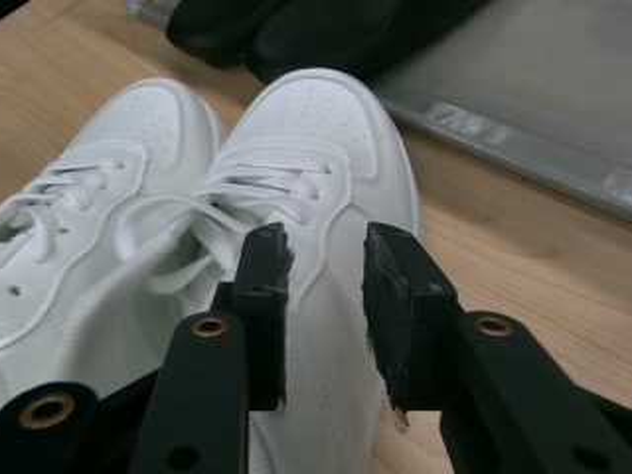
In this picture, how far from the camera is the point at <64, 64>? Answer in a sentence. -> The point at <64, 64> lies at roughly 38.4 cm from the camera.
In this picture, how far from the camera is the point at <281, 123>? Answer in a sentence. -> The point at <281, 123> lies at roughly 19.7 cm from the camera.
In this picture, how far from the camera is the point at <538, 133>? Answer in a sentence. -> The point at <538, 133> lies at roughly 23.9 cm from the camera.
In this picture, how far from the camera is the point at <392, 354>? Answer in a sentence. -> The point at <392, 354> lies at roughly 8.6 cm from the camera.
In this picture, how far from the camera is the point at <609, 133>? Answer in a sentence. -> The point at <609, 133> lies at roughly 23.2 cm from the camera.
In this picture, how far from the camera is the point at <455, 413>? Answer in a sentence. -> The point at <455, 413> lies at roughly 7.7 cm from the camera.
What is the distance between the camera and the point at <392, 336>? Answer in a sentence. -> The distance from the camera to the point at <392, 336> comes out to 8.6 cm.
